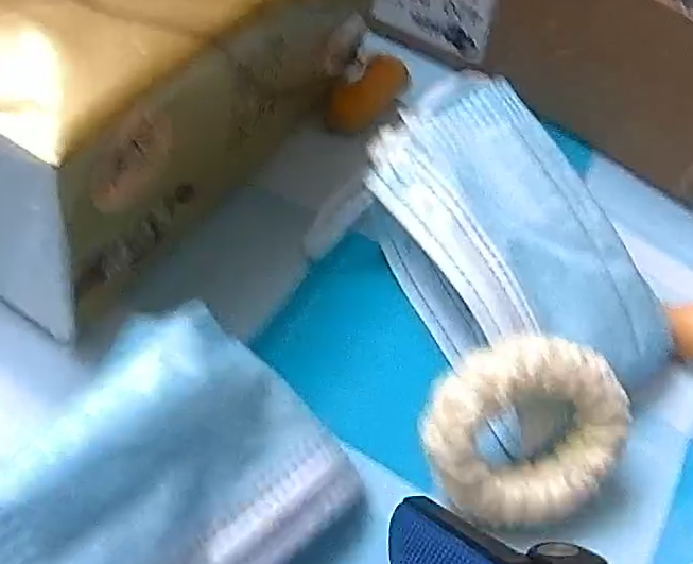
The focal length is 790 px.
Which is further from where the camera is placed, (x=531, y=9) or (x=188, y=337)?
(x=531, y=9)

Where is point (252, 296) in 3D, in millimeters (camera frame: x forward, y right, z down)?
(196, -23, 4)

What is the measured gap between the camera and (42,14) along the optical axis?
0.154 metres

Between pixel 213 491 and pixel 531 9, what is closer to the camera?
pixel 213 491

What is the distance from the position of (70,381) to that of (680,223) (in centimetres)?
19.9

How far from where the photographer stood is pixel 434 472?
0.162 m

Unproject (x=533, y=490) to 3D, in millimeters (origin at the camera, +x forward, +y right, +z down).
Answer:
(164, 42, 44)

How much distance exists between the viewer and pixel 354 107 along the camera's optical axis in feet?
0.772

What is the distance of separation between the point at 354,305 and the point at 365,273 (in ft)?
0.037

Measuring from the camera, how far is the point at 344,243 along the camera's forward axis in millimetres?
212

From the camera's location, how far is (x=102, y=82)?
0.475 feet

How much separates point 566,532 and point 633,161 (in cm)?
13.5

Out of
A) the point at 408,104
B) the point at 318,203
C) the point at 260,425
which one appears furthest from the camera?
the point at 408,104

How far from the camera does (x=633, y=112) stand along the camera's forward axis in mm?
244

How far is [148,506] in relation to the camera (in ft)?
0.387

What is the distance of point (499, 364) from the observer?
0.525 ft

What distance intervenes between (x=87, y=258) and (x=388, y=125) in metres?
0.121
